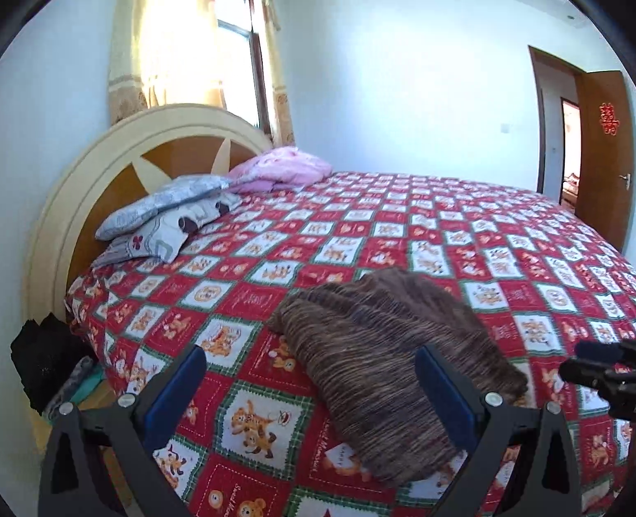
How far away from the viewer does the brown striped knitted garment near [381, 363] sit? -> 21.6 cm
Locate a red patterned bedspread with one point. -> [399, 224]
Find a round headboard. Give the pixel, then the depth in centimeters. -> [110, 166], 66.0 cm
